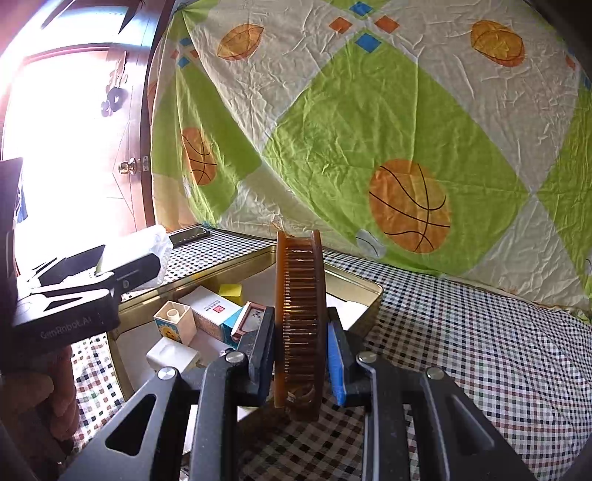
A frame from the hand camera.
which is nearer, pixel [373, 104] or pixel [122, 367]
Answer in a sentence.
Comparing pixel [373, 104] with pixel [122, 367], the nearer to the camera is pixel [122, 367].
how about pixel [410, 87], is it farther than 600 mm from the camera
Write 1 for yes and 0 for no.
0
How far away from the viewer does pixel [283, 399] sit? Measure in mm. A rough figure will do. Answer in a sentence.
The camera is separated from pixel [283, 399] by 94 mm.
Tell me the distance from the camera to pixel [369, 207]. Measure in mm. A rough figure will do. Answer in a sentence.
Pixel [369, 207] sits 379 mm from the camera.
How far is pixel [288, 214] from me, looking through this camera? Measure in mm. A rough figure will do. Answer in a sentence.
Pixel [288, 214] lies at roughly 487 mm from the camera.
